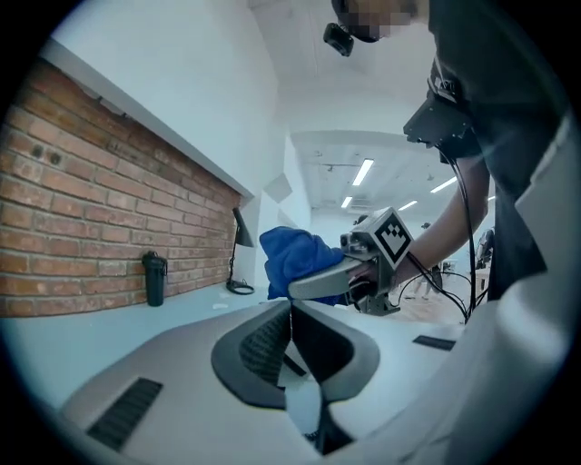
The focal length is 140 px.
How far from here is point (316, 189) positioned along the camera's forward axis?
4368mm

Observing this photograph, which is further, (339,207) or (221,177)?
(339,207)

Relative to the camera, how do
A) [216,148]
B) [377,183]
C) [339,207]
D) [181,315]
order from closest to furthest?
1. [181,315]
2. [216,148]
3. [377,183]
4. [339,207]

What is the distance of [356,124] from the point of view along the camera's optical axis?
105.5 centimetres

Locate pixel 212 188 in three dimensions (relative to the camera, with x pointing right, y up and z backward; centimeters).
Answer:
(-46.8, 26.0, -75.0)

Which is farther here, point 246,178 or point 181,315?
point 246,178

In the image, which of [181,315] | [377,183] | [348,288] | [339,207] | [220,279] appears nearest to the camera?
[348,288]

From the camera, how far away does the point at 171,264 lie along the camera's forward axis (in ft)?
1.662

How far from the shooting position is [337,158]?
112.22 inches

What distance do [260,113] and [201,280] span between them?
1347 mm

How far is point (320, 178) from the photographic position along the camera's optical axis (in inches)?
146.03

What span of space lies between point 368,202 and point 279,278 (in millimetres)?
5550

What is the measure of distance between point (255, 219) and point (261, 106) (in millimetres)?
1010

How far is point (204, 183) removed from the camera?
26.85 inches

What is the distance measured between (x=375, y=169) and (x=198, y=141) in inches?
148.84

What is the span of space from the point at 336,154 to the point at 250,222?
8.914ft

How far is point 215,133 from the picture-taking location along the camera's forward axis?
55.0 centimetres

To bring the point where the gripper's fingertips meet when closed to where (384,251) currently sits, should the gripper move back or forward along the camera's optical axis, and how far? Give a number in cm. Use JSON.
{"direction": "forward", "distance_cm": 4.0}

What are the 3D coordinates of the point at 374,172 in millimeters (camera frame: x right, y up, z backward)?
(2198, 1544, -3094)

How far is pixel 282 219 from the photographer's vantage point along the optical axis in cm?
208.5

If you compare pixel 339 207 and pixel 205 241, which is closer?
pixel 205 241

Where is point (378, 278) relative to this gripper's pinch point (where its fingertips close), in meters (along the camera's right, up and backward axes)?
(0.111, -0.011, -0.052)

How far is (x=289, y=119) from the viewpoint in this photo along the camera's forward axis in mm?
1203

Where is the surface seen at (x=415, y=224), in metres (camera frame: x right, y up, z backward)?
(4.886, 0.253, -4.271)

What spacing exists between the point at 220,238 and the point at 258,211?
34.0 centimetres

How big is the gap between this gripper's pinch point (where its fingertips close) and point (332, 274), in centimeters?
6.4

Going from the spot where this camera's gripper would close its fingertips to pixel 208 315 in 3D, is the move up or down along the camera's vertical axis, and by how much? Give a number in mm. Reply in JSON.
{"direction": "down", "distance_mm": 265}
